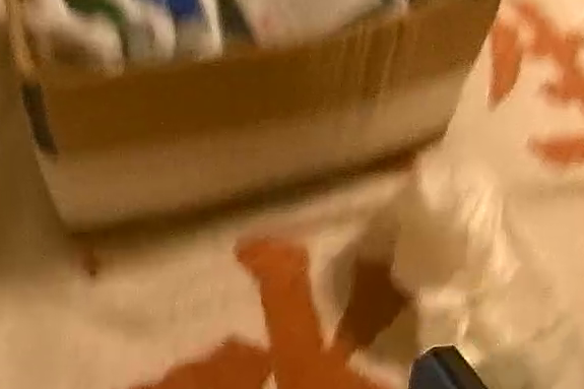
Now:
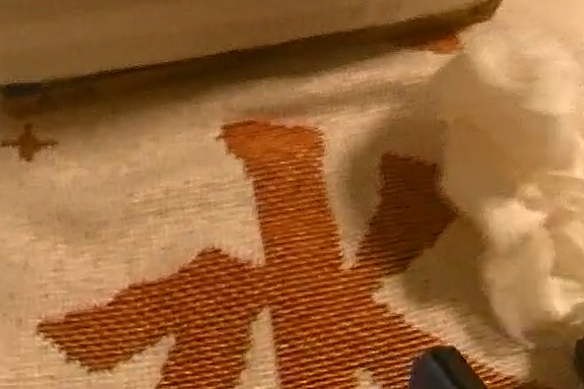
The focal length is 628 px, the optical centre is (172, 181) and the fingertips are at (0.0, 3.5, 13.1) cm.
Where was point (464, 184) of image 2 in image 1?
[409, 281]
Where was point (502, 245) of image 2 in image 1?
[434, 322]
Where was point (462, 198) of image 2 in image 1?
[408, 291]
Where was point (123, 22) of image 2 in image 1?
[161, 181]
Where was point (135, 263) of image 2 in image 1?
[177, 348]
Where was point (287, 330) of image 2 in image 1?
out of view
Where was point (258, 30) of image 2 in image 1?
[258, 176]
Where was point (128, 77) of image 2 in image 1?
[165, 214]
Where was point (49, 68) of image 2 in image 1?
[109, 214]
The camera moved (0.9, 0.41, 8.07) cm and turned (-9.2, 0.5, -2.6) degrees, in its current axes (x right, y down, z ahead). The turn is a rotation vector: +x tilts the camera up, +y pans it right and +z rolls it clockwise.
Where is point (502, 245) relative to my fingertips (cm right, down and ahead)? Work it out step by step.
In image 1: (434, 322)
Lens distortion: significant, but it mostly cancels in the depth
Without the rotation = (434, 322) rotated by (9.2, -0.5, 2.6) degrees = (417, 230)
Disparity in x = 417 - 502 = -85 px
Pixels from centre = 417 - 172 = 245 px
Depth = (focal length · move right - pixels from centre · move ahead) / disparity = (628 · 0.9 - 245 · 8.07) / (-85) = (565.2 - 1977.15) / (-85) = -1411.95 / (-85) = 16.6 cm
Right of the camera ≈ 9.7 cm
Down from the camera ≈ 1.9 cm
Offset = (right, down, depth) - fingertips = (9.7, 1.9, 16.6) - (0.0, 3.5, 13.1) = (9.7, -1.6, 3.5) cm
If I closed now, would that point be between the fingertips? no
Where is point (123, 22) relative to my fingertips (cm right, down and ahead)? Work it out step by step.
In image 1: (161, 181)
Lens distortion: small
Without the rotation = (161, 181) rotated by (9.2, -0.5, 2.6) degrees = (158, 79)
Disparity in y = 79 - 22 = 57 px
Pixels from centre = 79 - 181 = -102 px
Depth = (focal length · move down - pixels from centre · move ahead) / disparity = (628 · 0.41 - (-102) · 8.07) / 57 = (257.48 - (-823.14)) / 57 = 1080.62 / 57 = 19.0 cm
Right of the camera = (x - centre x) · depth / focal length = (123 - 172) · 19.0 / 628 = -1.5 cm
Down from the camera = (y - centre y) · depth / focal length = (22 - 181) · 19.0 / 628 = -4.8 cm
Offset = (right, down, depth) - fingertips = (-1.5, -4.8, 19.0) - (0.0, 3.5, 13.1) = (-1.5, -8.3, 5.9) cm
If I closed now, would that point be between the fingertips? no
